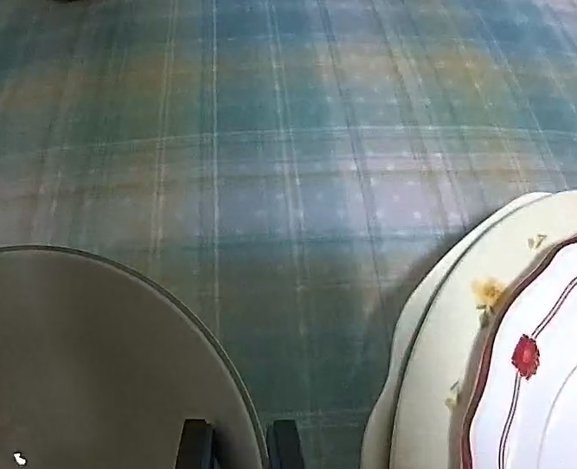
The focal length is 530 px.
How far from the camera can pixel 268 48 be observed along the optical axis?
0.274 meters

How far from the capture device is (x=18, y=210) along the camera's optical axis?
0.216 metres

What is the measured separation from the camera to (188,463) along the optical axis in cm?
9.4

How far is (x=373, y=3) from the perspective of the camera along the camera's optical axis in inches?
11.87

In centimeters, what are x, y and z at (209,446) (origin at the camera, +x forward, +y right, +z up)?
(10.3, -1.6, -4.3)

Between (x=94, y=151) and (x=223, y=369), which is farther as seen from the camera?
(x=94, y=151)

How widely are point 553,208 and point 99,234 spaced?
0.175 metres

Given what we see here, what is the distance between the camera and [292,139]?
0.781 feet

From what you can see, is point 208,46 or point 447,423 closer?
point 447,423

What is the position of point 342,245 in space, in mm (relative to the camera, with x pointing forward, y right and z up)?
(208, 21, -4)

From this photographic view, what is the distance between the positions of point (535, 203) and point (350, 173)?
8.3cm

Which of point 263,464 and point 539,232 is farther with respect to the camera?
point 539,232

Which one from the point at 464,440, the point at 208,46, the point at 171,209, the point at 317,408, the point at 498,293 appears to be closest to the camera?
the point at 464,440

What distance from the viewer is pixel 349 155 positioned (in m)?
0.233

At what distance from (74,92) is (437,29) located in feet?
0.674

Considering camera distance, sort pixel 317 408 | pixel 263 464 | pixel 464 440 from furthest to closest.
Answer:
pixel 317 408 > pixel 464 440 > pixel 263 464

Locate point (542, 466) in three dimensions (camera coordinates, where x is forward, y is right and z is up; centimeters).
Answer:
(13.6, 7.8, -6.6)

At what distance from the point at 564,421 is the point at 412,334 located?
0.060 metres

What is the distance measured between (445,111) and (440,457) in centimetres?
17.7

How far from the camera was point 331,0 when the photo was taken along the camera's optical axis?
0.302 meters

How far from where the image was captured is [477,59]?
27.7 cm

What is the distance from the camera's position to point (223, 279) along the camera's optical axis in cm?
19.9

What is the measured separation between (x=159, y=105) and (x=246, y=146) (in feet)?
0.169
